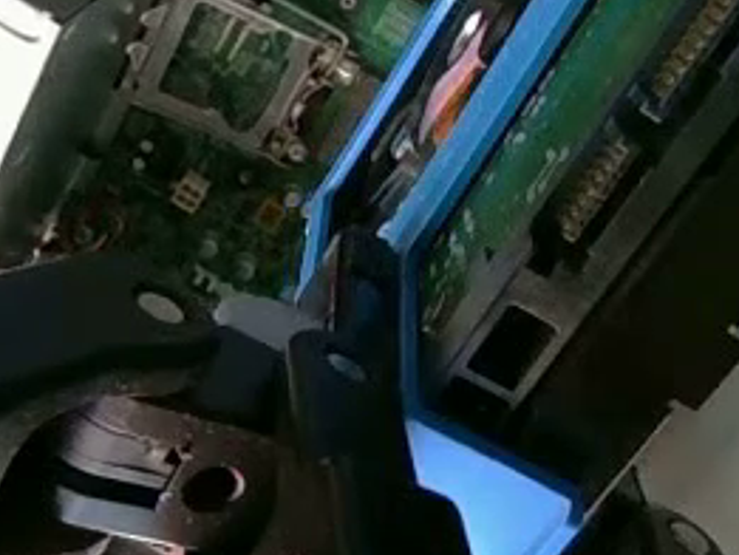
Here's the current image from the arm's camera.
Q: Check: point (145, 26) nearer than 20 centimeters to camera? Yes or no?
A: No
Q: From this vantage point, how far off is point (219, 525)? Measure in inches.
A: Estimated at 4.4 inches.
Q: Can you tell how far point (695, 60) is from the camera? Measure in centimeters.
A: Roughly 11.8 centimeters from the viewpoint.
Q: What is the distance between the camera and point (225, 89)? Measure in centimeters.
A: Its depth is about 41.8 centimeters.
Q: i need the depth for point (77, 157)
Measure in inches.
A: Maybe 17.1 inches.
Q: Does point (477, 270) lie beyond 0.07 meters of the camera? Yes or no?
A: Yes
